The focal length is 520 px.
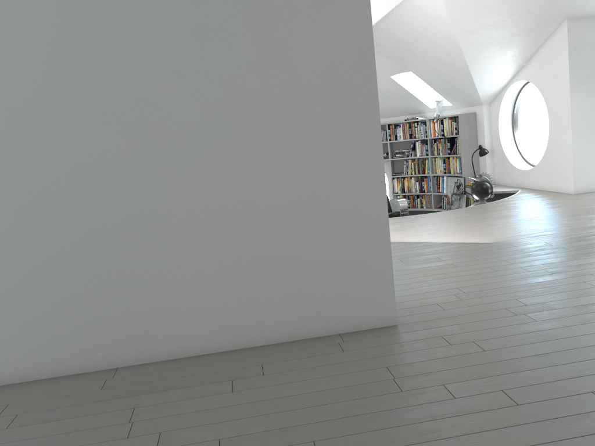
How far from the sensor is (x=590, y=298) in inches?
127

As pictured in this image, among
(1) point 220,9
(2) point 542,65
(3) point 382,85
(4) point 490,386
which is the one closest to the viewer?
(4) point 490,386

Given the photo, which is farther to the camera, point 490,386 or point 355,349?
point 355,349

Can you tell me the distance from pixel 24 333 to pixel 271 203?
1.54m

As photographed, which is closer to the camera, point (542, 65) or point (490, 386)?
point (490, 386)

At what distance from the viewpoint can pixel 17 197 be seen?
276 centimetres

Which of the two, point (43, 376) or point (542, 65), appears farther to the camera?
point (542, 65)

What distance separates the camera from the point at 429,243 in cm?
526

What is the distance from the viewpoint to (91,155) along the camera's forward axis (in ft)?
9.15

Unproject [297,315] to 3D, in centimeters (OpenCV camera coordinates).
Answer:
(0, 64, 304)

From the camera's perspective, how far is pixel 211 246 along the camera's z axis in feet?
9.61

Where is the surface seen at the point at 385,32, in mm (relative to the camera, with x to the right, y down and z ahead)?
(1411, -2812, 8257)

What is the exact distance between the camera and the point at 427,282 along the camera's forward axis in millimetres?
3927

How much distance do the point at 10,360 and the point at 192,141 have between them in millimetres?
1579

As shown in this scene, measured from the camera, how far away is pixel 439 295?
360cm

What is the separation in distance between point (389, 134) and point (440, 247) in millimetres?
6425

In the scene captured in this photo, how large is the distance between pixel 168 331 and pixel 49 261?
76 cm

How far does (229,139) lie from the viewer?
2.88 m

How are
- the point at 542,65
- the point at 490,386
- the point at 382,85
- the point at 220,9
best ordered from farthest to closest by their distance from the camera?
1. the point at 382,85
2. the point at 542,65
3. the point at 220,9
4. the point at 490,386

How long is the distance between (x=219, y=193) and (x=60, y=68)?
1057 mm

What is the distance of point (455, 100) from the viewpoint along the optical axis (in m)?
9.92

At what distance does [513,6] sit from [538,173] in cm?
278

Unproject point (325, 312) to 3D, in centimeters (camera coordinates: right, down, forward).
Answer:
(16, 62, 306)
